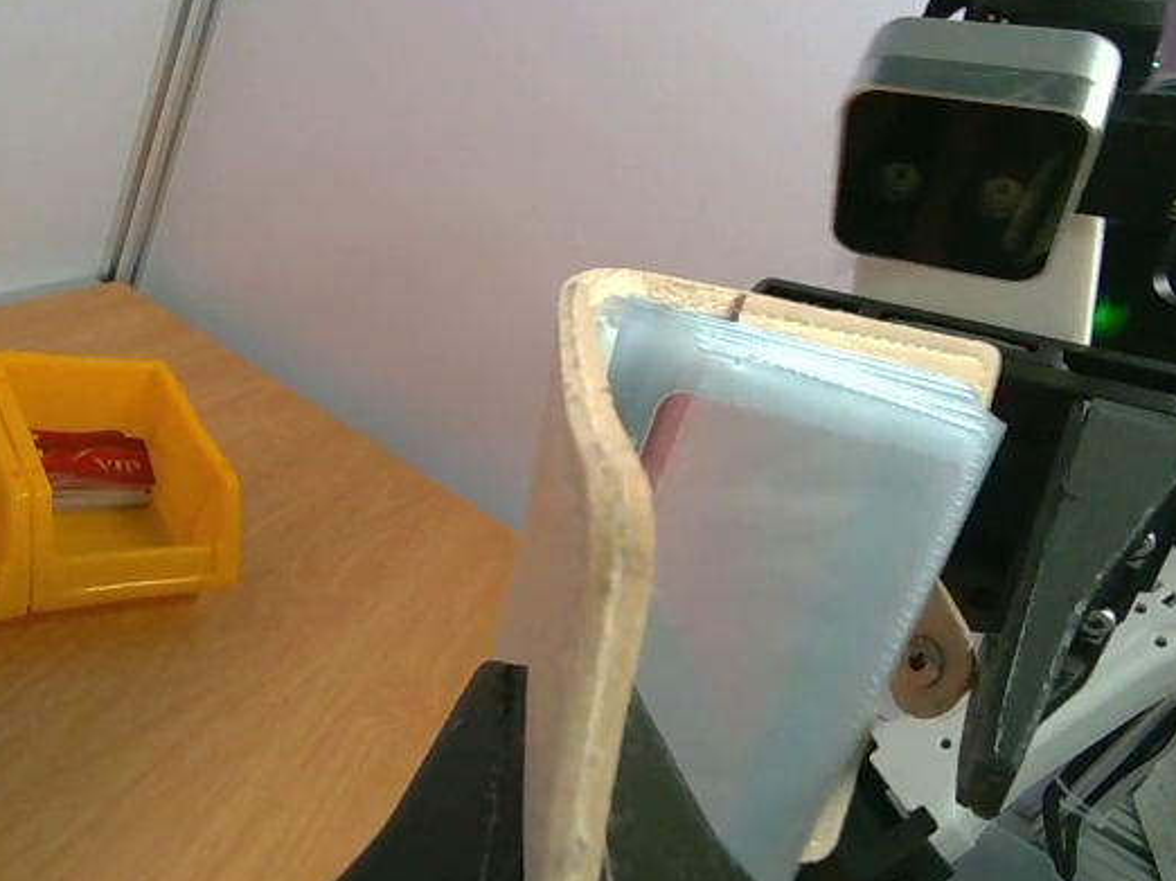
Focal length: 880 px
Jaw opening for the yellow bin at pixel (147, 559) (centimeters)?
11.9
